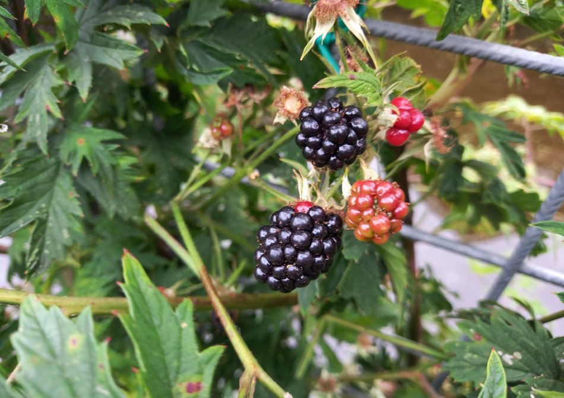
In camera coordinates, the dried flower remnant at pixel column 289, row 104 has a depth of 0.162 m.
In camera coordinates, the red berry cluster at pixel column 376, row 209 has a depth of 0.149 m.
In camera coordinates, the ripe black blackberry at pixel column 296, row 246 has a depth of 0.144 m.
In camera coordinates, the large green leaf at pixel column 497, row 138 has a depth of 0.210 m.
